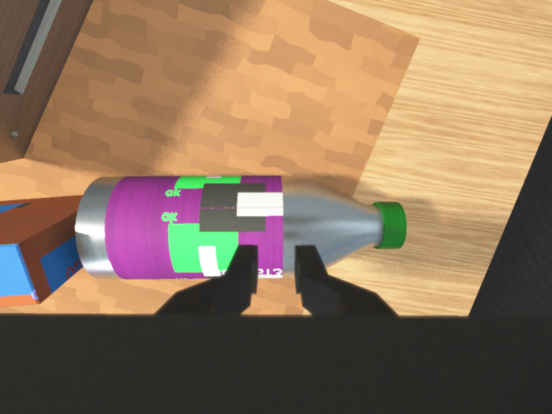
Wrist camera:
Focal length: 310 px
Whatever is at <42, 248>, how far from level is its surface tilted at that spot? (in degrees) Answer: 90
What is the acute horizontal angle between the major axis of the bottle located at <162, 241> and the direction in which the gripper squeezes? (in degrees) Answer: 0
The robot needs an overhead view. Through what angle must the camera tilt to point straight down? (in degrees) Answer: 18
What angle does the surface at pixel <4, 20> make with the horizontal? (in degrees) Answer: 90
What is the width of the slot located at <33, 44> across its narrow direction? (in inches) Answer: 0.5
